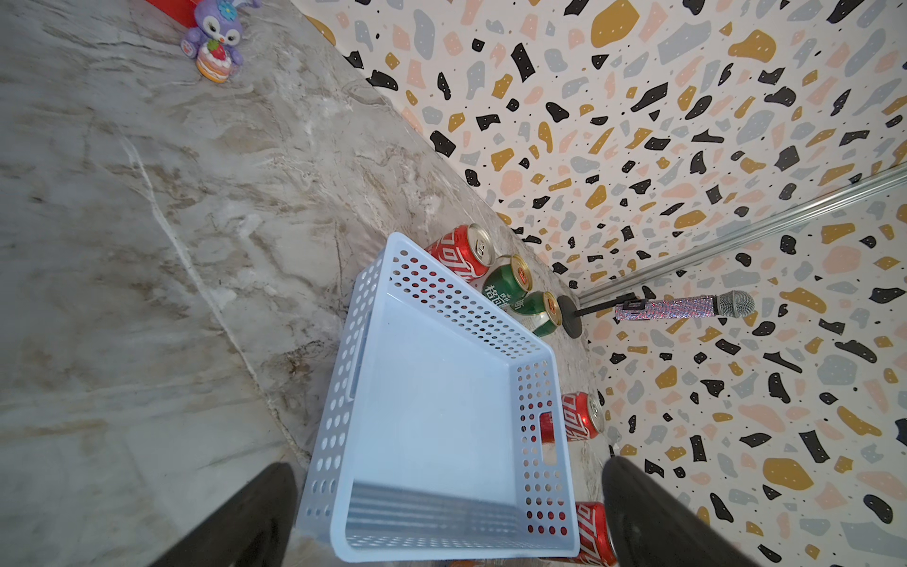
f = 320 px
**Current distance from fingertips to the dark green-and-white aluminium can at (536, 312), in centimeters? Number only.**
38.5

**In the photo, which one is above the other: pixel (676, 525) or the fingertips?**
the fingertips

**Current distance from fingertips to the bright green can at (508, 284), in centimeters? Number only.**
33.6

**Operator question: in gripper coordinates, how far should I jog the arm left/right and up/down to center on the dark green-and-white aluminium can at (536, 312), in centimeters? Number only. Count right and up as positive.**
[12.8, -13.9]

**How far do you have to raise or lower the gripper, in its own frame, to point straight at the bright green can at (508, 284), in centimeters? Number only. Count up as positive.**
-8.8

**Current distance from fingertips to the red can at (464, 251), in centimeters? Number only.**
27.8

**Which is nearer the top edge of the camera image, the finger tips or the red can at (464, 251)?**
the red can at (464, 251)

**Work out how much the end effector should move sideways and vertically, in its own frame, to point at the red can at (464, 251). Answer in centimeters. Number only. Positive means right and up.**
[1.9, -3.1]

